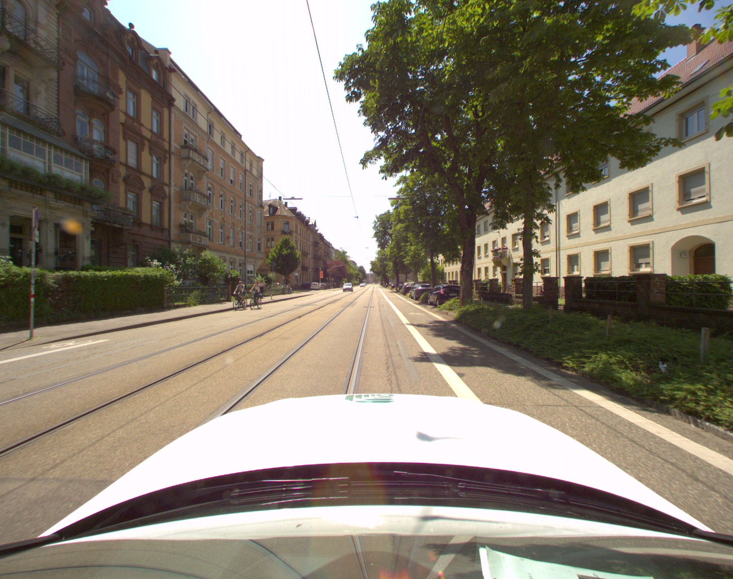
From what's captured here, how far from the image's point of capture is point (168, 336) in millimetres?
8475

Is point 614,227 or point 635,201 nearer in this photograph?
point 635,201

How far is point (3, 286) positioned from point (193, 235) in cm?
1890

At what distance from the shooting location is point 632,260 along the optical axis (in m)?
17.0

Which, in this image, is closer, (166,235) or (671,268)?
(671,268)

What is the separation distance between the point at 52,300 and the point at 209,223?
23.1 metres

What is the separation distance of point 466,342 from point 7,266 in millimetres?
14051

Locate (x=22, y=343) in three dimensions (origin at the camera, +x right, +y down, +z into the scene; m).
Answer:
(-8.81, 1.36, 7.65)

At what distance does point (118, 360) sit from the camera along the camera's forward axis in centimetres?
590

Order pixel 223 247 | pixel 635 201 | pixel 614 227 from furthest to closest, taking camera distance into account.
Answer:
pixel 223 247 → pixel 614 227 → pixel 635 201

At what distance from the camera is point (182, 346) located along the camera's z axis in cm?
723

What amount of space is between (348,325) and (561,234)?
21052mm

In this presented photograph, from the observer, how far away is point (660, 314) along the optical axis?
899cm

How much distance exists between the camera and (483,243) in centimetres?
3971

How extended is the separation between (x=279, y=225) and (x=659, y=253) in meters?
58.4

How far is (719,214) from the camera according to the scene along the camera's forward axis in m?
12.6

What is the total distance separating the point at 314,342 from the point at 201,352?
2519 mm

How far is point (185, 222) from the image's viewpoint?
26317 mm

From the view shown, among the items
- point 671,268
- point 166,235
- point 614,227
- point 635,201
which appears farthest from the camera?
point 166,235

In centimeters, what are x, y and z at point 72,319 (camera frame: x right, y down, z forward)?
(-1118, 112, 1135)

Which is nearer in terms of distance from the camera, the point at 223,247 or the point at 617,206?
the point at 617,206

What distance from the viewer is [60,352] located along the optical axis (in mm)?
6556

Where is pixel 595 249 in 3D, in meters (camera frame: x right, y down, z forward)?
(15.06, -2.63, 19.76)
